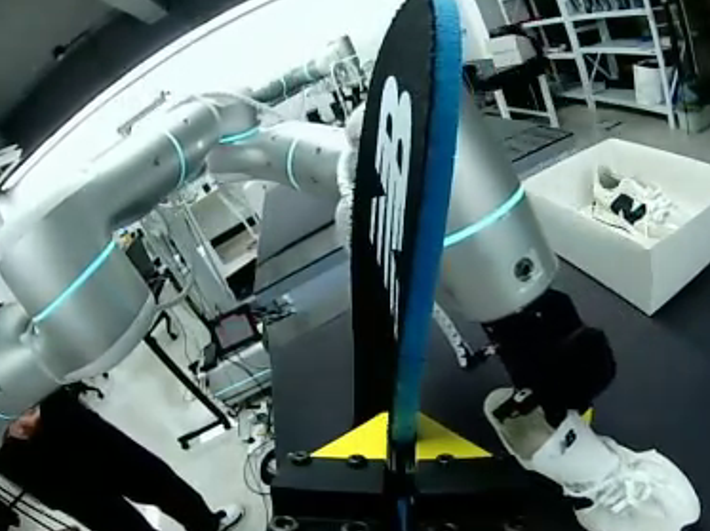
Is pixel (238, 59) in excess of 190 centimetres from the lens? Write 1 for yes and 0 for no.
1
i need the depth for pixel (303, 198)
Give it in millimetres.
2002
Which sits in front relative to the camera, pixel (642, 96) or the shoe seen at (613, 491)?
shoe seen at (613, 491)
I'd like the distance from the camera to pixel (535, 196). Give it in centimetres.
73.1
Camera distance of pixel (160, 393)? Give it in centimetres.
272.7
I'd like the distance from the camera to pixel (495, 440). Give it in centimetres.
50.2
